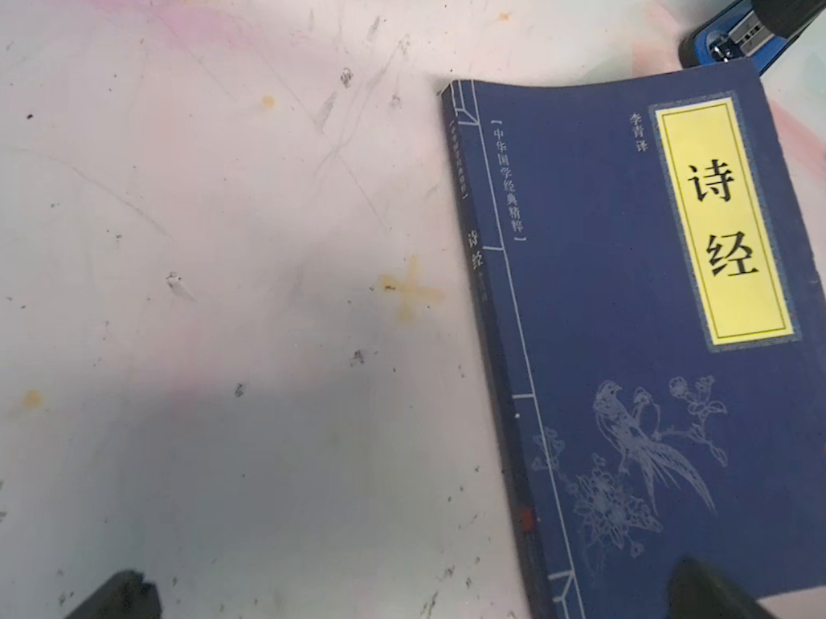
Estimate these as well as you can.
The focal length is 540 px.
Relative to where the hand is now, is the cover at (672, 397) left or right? right
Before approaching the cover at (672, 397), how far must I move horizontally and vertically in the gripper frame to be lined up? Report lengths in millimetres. 92 millimetres right, 36 millimetres down
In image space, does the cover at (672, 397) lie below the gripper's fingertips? no
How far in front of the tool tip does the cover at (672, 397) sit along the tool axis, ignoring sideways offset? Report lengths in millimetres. 88 millimetres
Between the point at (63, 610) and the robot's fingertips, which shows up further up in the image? the robot's fingertips
